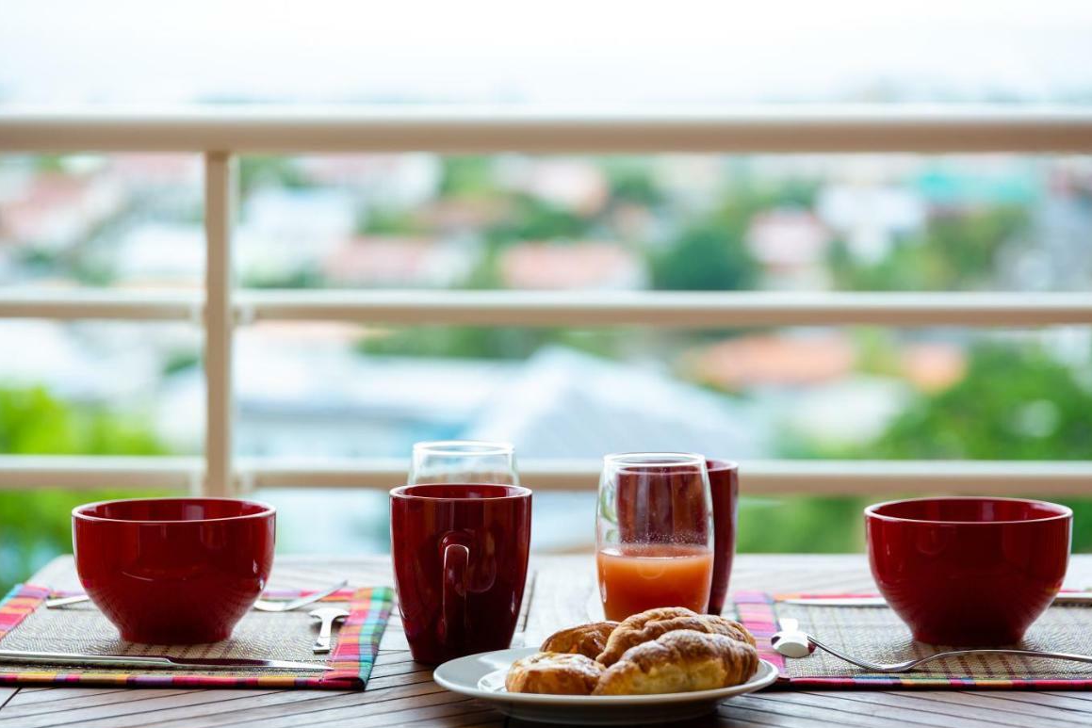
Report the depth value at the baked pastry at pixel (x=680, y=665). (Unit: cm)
128.5 cm.

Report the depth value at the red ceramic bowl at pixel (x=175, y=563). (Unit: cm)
145.9 cm.

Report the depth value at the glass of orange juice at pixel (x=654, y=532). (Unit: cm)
148.5 cm.

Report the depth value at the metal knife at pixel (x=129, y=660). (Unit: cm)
141.6 cm.

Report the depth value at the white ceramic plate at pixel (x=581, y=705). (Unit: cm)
127.1 cm.

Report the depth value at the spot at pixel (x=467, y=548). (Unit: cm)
143.3 cm.

